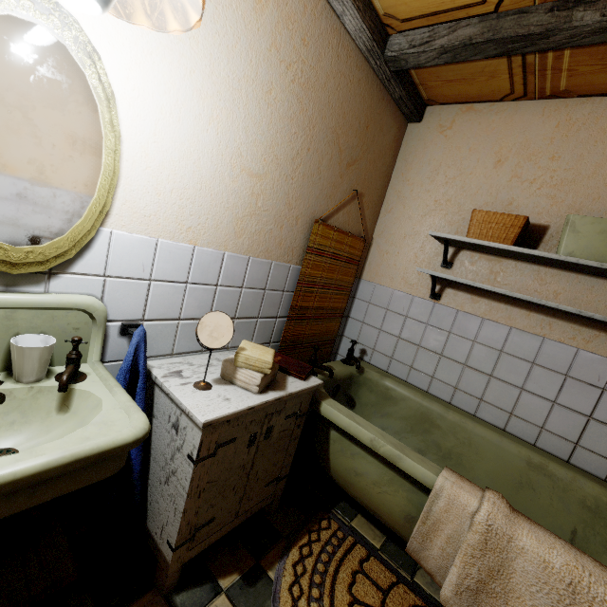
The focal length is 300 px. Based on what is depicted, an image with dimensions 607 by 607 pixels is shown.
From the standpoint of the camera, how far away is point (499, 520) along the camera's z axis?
1.19 meters

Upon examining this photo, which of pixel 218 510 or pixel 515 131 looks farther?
pixel 515 131

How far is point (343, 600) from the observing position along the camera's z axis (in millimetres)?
1497

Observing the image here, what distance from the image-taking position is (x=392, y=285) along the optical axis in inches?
101

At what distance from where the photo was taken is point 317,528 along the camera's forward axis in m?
1.84

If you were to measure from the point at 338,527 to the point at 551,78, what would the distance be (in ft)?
9.81

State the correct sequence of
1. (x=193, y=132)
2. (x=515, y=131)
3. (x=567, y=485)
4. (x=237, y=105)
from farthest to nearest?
1. (x=515, y=131)
2. (x=567, y=485)
3. (x=237, y=105)
4. (x=193, y=132)

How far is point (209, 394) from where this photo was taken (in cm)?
129

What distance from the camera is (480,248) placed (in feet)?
6.75

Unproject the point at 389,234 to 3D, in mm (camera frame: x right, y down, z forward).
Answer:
(732, -586, 2588)

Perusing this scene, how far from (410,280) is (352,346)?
718 mm

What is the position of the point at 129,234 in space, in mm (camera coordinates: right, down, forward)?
(-683, -270, 1190)

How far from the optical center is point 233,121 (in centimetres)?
136

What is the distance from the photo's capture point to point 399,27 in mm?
1729

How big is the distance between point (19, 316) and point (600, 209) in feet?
9.44

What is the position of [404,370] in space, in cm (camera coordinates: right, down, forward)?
(83, 55, 248)

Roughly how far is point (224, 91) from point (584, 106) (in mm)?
2155

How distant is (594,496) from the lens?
1684 millimetres

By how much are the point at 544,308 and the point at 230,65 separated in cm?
223

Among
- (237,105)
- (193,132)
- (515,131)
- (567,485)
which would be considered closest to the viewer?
(193,132)

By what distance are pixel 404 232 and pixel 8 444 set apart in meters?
2.55

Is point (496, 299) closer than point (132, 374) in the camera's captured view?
No
